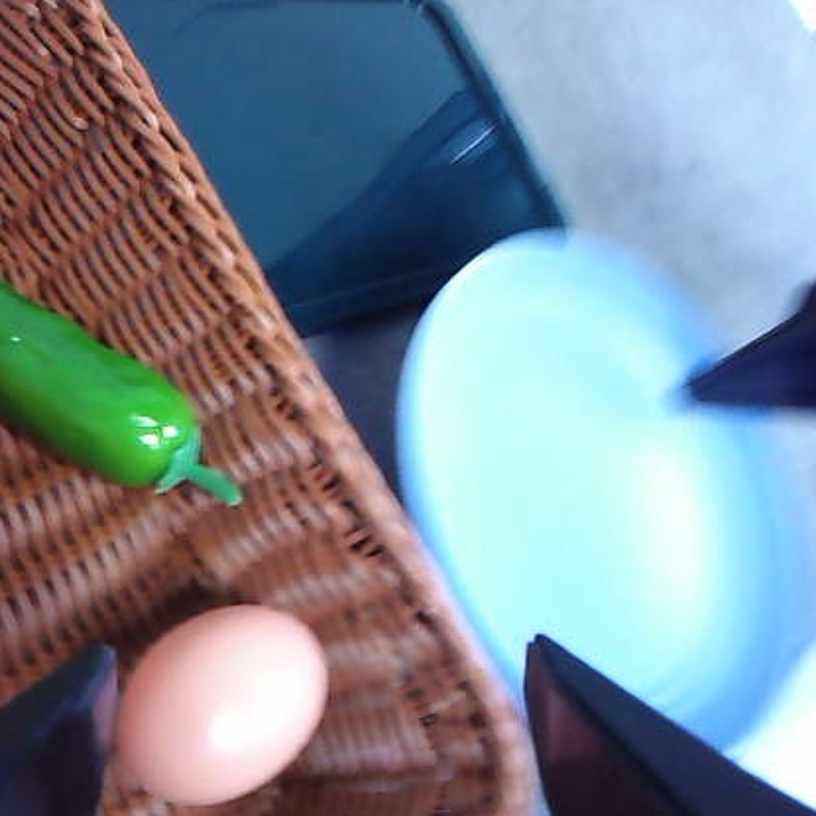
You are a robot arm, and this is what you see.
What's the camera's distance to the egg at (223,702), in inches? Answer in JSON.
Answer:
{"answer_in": 8.4}
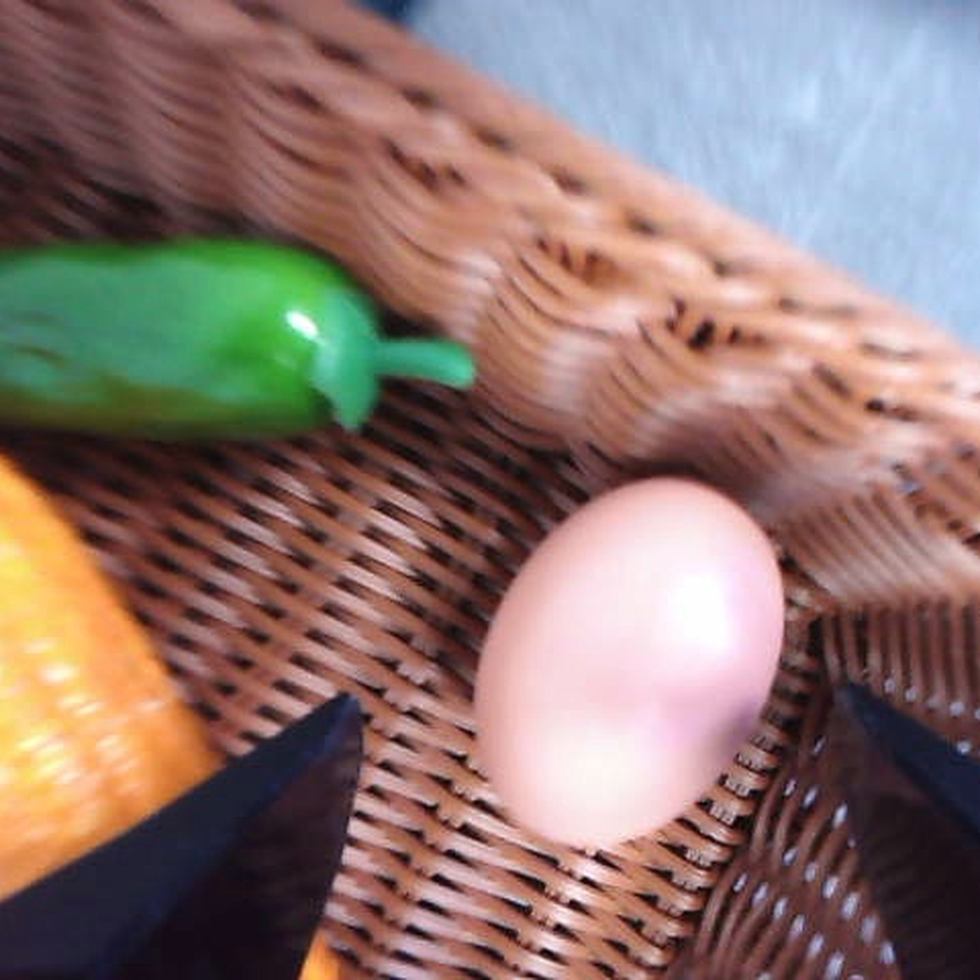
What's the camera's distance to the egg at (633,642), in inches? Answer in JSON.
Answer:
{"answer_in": 5.2}
